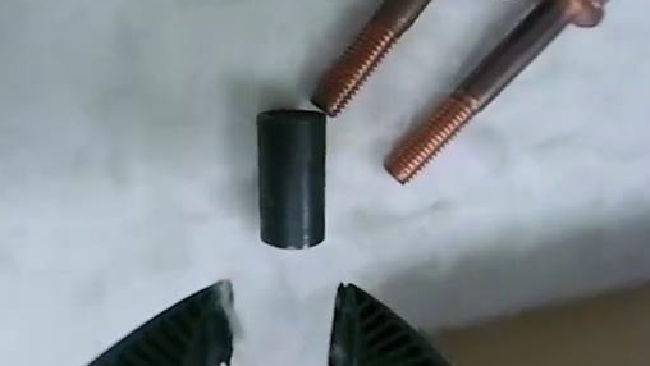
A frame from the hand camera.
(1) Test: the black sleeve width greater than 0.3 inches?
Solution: Yes.
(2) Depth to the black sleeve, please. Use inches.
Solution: 6 inches.
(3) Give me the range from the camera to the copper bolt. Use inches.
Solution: 6 inches.
